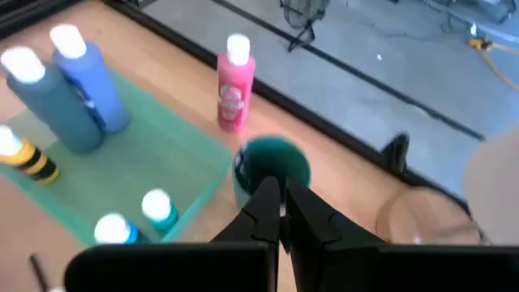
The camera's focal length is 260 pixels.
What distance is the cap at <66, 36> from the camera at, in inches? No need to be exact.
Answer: ~11 in.
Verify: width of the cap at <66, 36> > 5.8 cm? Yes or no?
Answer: No.
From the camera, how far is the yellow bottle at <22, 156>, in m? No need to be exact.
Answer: ~0.30 m.
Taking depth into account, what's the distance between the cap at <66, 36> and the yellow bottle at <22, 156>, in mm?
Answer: ~148 mm.
